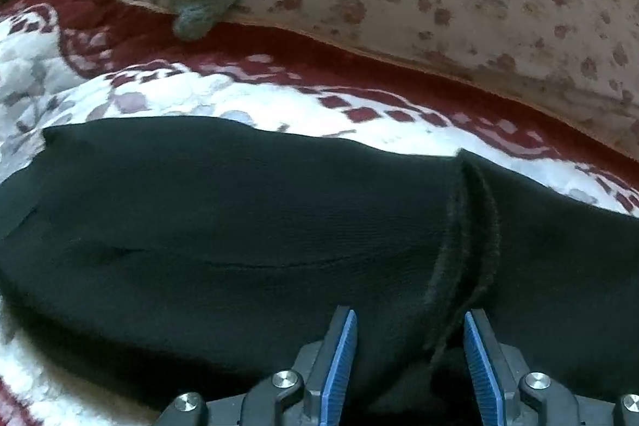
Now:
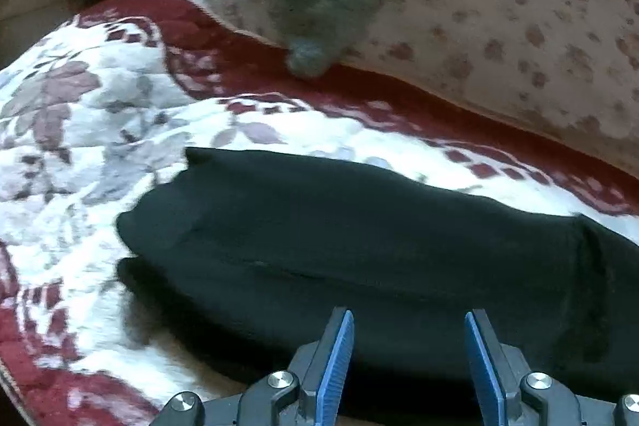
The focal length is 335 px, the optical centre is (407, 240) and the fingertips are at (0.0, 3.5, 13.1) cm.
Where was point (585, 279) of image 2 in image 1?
[460, 231]
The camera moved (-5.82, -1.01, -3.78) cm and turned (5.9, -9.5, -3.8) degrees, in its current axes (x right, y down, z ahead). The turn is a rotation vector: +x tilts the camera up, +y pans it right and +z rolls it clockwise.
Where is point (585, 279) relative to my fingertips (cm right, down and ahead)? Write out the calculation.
Same point in image 1: (460, 231)
Lens distortion: too large to triangulate
Depth ≈ 18.4 cm
Right of the camera ≈ 10.9 cm
Down from the camera ≈ 2.4 cm
From the fingertips = (right, down, depth) − fingertips = (10.9, 2.4, 18.4) − (0.0, 3.5, 13.1) = (10.9, -1.1, 5.3) cm
Between the fingers? no
